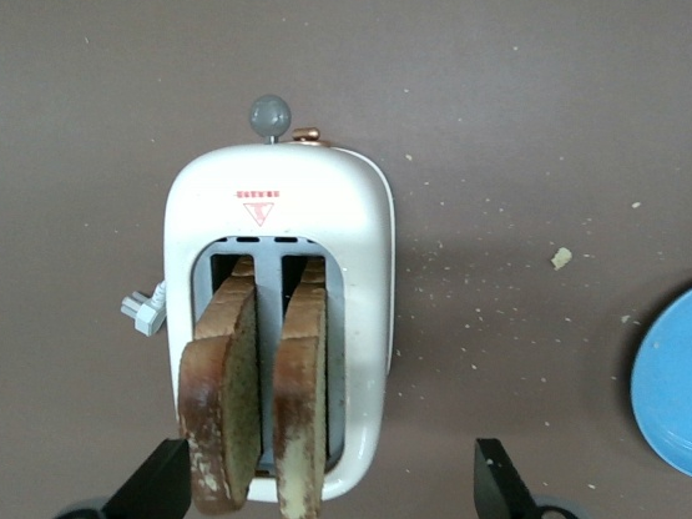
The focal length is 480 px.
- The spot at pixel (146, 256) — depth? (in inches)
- The camera is 17.8in from the spot at pixel (146, 256).
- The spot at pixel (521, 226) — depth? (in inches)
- The camera is 16.2in from the spot at pixel (521, 226).
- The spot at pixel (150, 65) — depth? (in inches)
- The camera is 16.6in from the spot at pixel (150, 65).
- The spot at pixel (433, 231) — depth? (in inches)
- The camera is 16.6in from the spot at pixel (433, 231).
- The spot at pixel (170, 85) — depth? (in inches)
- The camera is 16.7in from the spot at pixel (170, 85).
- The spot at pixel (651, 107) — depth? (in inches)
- The camera is 15.1in from the spot at pixel (651, 107).
